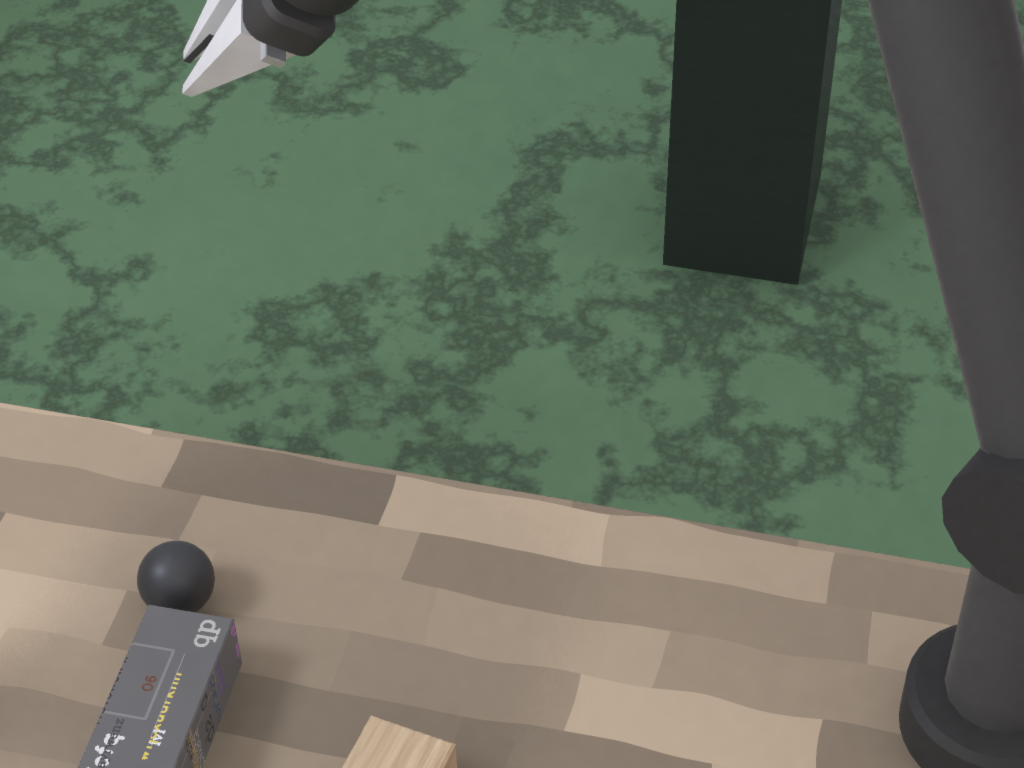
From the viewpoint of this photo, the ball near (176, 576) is 3ft away.
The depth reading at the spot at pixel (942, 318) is 7ft.
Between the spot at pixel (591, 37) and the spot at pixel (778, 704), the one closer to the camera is the spot at pixel (778, 704).
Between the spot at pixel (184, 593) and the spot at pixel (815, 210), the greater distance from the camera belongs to the spot at pixel (815, 210).
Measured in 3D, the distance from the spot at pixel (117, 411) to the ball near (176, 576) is 4ft.
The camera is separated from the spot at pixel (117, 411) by 7ft.
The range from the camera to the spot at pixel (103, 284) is 8ft.
